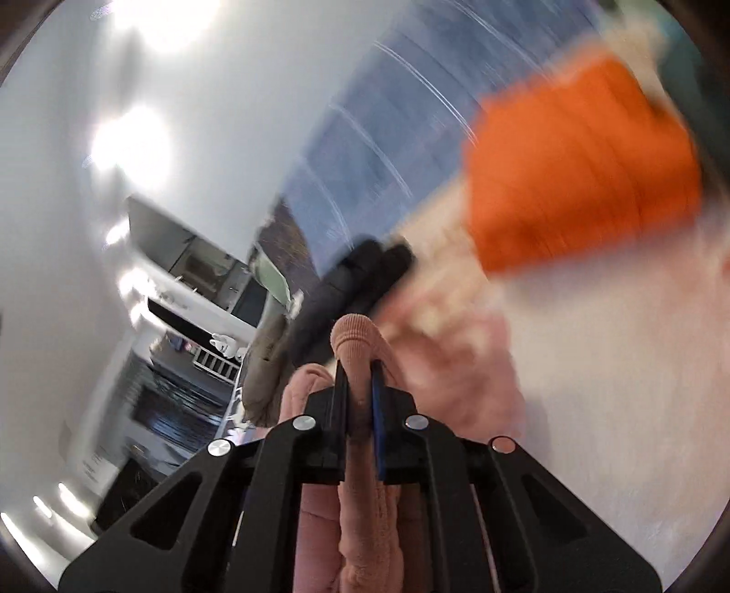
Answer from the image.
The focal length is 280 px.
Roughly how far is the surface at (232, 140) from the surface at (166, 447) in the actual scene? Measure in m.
5.15 m
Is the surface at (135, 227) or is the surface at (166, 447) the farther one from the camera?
the surface at (166, 447)
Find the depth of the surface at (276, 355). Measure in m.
0.60 m
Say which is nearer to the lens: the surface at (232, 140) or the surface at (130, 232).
the surface at (232, 140)
